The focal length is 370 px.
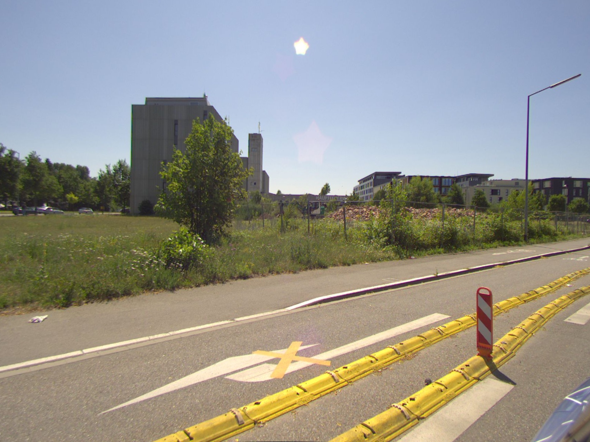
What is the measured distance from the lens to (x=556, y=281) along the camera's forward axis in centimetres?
851

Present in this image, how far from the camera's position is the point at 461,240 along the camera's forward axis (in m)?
16.9

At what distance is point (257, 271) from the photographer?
8.61 meters

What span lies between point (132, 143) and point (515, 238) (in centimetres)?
7674

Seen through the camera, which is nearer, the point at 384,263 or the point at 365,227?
the point at 384,263

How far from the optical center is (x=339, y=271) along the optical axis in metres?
9.34

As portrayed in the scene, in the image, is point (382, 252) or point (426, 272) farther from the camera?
point (382, 252)

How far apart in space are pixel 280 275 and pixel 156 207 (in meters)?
8.09

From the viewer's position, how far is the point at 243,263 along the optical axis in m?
8.92

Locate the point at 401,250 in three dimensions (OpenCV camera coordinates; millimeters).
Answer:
(3668, 988, 12780)

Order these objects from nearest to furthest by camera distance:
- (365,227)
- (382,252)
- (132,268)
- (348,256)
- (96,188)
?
(132,268) → (348,256) → (382,252) → (365,227) → (96,188)

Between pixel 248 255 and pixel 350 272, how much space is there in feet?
9.12

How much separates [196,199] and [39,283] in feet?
31.1

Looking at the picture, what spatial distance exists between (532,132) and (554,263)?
11515 mm

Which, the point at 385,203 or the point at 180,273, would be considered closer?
the point at 180,273

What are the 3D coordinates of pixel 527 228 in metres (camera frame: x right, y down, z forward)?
(14.40, 0.47, 23.25)

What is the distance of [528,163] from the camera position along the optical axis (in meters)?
21.5

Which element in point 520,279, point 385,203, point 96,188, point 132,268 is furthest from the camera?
point 96,188

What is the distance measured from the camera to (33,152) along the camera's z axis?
5856cm

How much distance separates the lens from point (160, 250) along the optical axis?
7.85m

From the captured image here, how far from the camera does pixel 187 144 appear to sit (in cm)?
1552

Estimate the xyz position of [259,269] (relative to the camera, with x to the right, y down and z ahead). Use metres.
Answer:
(-0.84, 1.10, 8.66)

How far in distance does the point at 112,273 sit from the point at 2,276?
7.38 feet
